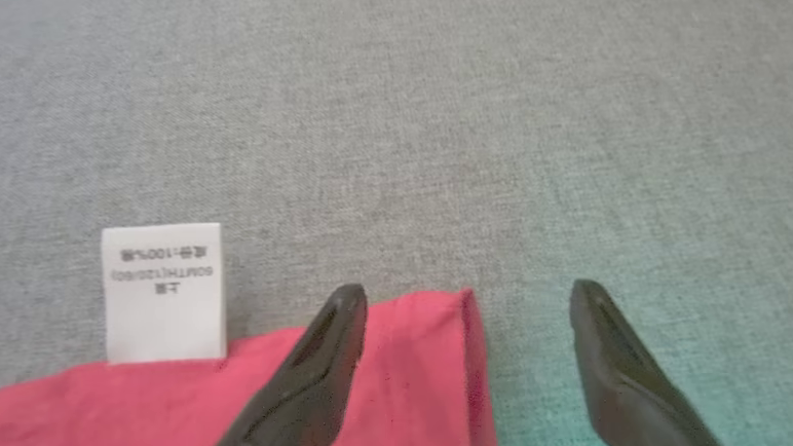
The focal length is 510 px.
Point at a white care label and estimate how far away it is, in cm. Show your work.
Position in the image: (164, 295)
Opposite edges: (160, 226), (167, 358)
Apparent size = √((167 − 160)² + (358 − 226)²) = 132 px
Actual size ≈ 3.1 cm
Distance = focal length × actual size / apparent size = 510 × 3.1 / 132 = 12.0 cm
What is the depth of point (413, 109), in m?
0.16
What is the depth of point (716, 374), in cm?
12.0
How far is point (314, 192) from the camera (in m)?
0.14
